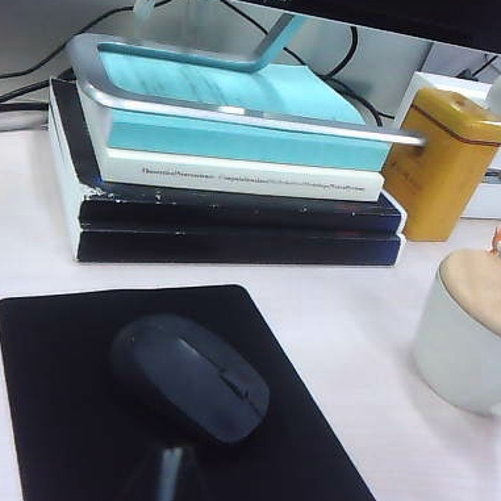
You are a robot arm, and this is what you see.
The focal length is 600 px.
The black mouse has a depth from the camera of 33 centimetres.
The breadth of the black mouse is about 5 centimetres.
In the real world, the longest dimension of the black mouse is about 9 centimetres.
